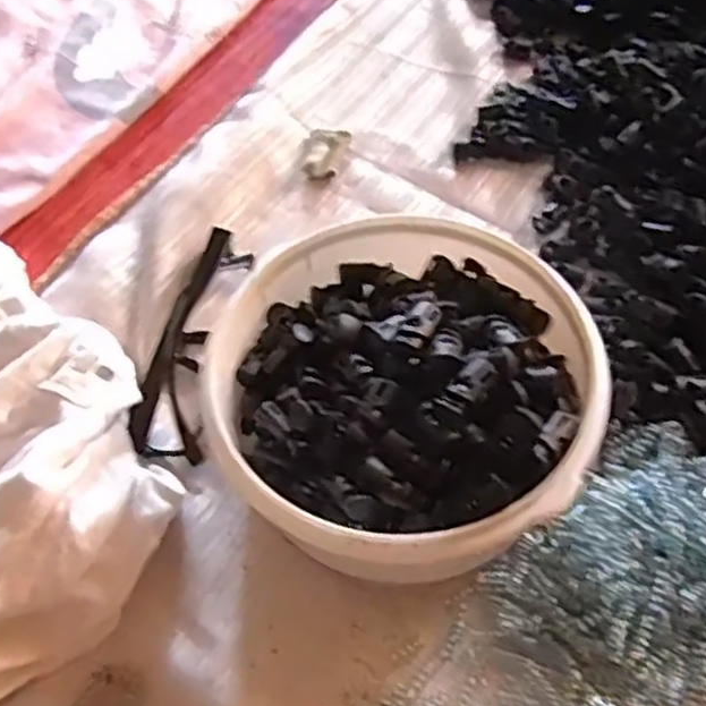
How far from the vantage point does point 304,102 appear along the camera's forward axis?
0.54 m

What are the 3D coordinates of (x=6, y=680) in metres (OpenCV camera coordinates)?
(-0.144, 0.135, 0.338)

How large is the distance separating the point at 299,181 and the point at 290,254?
0.475ft

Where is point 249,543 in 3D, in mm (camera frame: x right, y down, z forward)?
(-47, 87, 375)

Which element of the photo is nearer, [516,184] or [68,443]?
[68,443]

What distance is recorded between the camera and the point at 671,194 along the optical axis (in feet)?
1.46

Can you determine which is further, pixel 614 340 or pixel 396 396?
pixel 614 340

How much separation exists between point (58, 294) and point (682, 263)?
0.33 metres

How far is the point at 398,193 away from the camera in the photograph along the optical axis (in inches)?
19.57

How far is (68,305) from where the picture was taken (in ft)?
1.46

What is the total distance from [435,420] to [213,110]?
0.33m

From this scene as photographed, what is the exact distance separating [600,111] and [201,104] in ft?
0.84

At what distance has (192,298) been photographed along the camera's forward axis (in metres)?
0.42

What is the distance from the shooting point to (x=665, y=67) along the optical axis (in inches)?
19.28

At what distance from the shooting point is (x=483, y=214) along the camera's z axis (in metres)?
0.48

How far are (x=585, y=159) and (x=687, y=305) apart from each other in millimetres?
122

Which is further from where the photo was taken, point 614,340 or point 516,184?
point 516,184

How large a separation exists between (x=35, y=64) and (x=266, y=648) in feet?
1.49

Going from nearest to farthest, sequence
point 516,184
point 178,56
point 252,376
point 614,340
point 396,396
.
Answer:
point 396,396 < point 252,376 < point 614,340 < point 516,184 < point 178,56

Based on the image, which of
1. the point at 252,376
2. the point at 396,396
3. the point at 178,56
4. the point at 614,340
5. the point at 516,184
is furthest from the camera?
the point at 178,56

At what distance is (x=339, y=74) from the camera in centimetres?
55.7

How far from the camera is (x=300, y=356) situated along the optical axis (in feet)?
1.16

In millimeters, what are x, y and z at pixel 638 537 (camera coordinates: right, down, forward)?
(119, 77, 347)
